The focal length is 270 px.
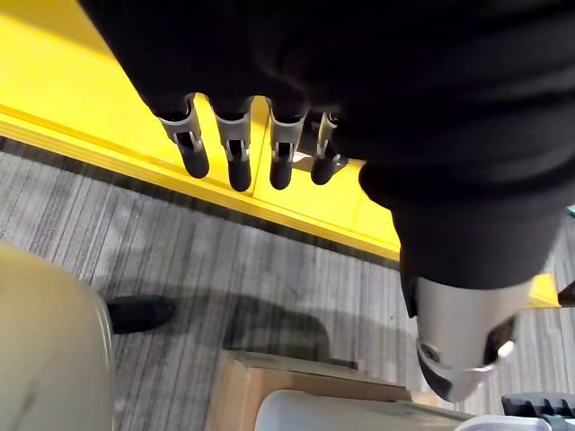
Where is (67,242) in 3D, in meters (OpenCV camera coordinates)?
(-0.396, 0.032, 0.479)

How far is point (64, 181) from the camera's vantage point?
1.630ft

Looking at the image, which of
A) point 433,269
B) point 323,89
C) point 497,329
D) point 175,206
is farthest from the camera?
point 175,206

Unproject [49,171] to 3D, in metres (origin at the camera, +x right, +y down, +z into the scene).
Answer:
(-0.439, -0.096, 0.492)

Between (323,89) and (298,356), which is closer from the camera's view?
(323,89)

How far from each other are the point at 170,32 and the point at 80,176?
0.58 meters

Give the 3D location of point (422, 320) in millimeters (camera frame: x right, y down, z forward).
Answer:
(65, 48, 137)

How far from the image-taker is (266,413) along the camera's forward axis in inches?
14.54

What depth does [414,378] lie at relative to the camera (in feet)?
2.28

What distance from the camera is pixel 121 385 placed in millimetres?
459

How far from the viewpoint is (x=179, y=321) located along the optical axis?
20.26 inches

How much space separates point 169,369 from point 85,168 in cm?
40.2

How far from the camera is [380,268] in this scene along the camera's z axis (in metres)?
0.74

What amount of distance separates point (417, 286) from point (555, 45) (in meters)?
0.10

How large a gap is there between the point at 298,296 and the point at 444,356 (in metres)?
0.48

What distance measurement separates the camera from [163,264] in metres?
0.53

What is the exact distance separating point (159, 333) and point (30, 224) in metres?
0.29

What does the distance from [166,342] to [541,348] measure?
117.6cm

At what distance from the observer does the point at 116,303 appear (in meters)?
0.48

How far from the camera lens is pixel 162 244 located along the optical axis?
1.753 ft

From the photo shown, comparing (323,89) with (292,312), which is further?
(292,312)

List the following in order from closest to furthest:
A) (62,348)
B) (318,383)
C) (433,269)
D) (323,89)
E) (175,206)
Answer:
1. (323,89)
2. (433,269)
3. (62,348)
4. (318,383)
5. (175,206)

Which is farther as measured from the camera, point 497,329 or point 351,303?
point 351,303
